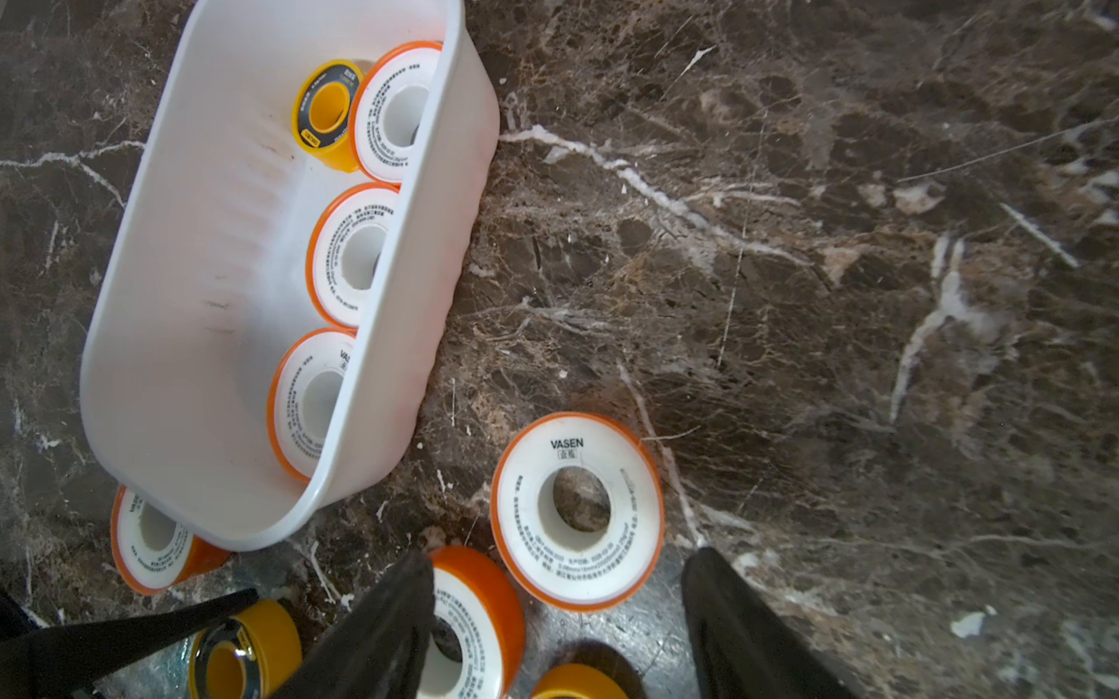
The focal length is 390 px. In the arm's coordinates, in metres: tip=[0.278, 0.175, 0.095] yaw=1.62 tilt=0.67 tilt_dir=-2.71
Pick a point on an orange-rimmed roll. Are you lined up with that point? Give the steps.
Orange-rimmed roll: pixel (161, 554)
Spot straight below the gripper: (603, 509)
Error right in the image ~ -0.254 m
Error up in the image ~ -0.043 m
Image right, in the arm's axes = (cos(yaw), sin(yaw)) = (cos(1.62), sin(1.62)) = (-0.049, 0.999)
Image up, in the arm's axes = (-sin(yaw), cos(yaw)) = (-0.999, -0.049)
Move = error right * image right + error up * image up = -0.254 * (-0.049, 0.999) + (-0.043) * (-0.999, -0.049) = (0.055, -0.252) m
Goal = tip + move = (0.278, 0.175) + (0.055, -0.252) = (0.333, -0.077) m
Distance to move = sqrt(0.055**2 + (-0.252)**2) = 0.258 m
Lined up (within 0.02 m)? 0.258 >= 0.02, so no
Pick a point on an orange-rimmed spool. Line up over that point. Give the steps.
Orange-rimmed spool: pixel (584, 571)
Spot straight below the gripper: (603, 509)
Error right in the image ~ -0.008 m
Error up in the image ~ -0.023 m
Image right, in the arm's axes = (cos(yaw), sin(yaw)) = (cos(1.62), sin(1.62)) = (-0.049, 0.999)
Image up, in the arm's axes = (-sin(yaw), cos(yaw)) = (-0.999, -0.049)
Move = error right * image right + error up * image up = -0.008 * (-0.049, 0.999) + (-0.023) * (-0.999, -0.049) = (0.023, -0.007) m
Goal = tip + move = (0.278, 0.175) + (0.023, -0.007) = (0.301, 0.168) m
Distance to move = sqrt(0.023**2 + (-0.007)**2) = 0.024 m
Lined up before moving (within 0.02 m)? 0.024 >= 0.02, so no
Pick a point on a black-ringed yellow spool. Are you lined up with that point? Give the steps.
Black-ringed yellow spool: pixel (320, 110)
Spot straight below the gripper: (603, 509)
Error right in the image ~ -0.163 m
Error up in the image ~ 0.194 m
Image right, in the arm's axes = (cos(yaw), sin(yaw)) = (cos(1.62), sin(1.62)) = (-0.049, 0.999)
Image up, in the arm's axes = (-sin(yaw), cos(yaw)) = (-0.999, -0.049)
Move = error right * image right + error up * image up = -0.163 * (-0.049, 0.999) + 0.194 * (-0.999, -0.049) = (-0.186, -0.172) m
Goal = tip + move = (0.278, 0.175) + (-0.186, -0.172) = (0.092, 0.003) m
Distance to move = sqrt((-0.186)**2 + (-0.172)**2) = 0.253 m
Lined up (within 0.02 m)? 0.253 >= 0.02, so no
